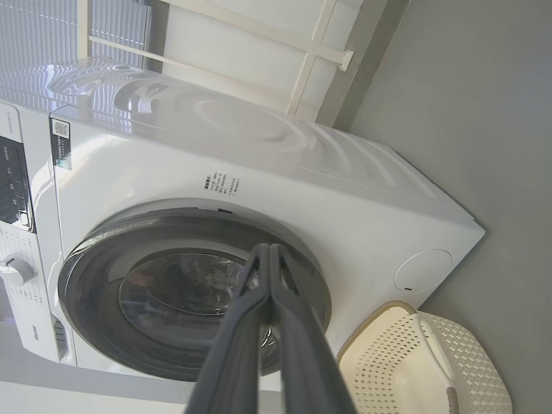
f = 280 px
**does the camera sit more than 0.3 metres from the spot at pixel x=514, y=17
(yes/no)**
Yes.

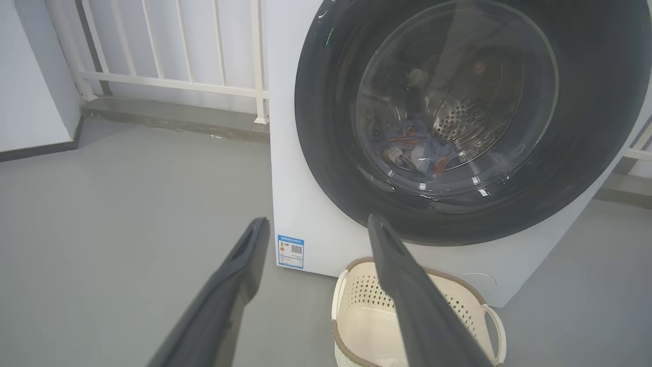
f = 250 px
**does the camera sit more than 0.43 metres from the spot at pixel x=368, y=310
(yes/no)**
Yes.

